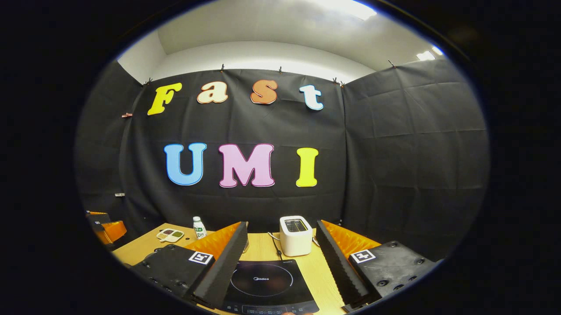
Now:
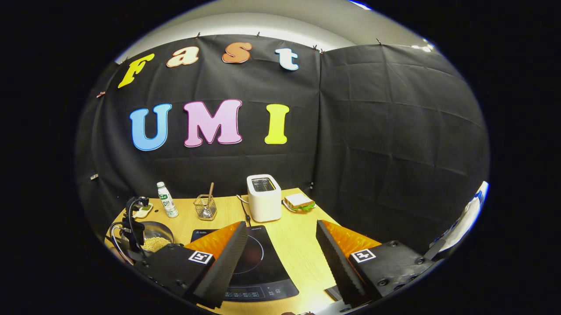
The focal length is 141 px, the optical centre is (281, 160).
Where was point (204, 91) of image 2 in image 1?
[238, 134]
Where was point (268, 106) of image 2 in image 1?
[298, 150]
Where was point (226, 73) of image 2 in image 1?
[256, 115]
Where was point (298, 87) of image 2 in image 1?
[325, 127]
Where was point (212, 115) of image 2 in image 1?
[246, 159]
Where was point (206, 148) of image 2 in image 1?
[240, 189]
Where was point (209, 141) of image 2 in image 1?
[244, 183]
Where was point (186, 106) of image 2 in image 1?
[220, 148]
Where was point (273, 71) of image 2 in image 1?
[300, 111]
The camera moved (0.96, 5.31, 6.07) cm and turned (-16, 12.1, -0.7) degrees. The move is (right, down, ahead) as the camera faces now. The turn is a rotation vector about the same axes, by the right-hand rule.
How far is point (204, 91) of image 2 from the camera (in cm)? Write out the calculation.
Same point in image 1: (238, 134)
Lens distortion: too large to triangulate
Depth ≈ 71.8 cm
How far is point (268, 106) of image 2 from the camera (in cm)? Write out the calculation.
Same point in image 1: (298, 150)
Lens distortion: too large to triangulate
Depth ≈ 90.2 cm
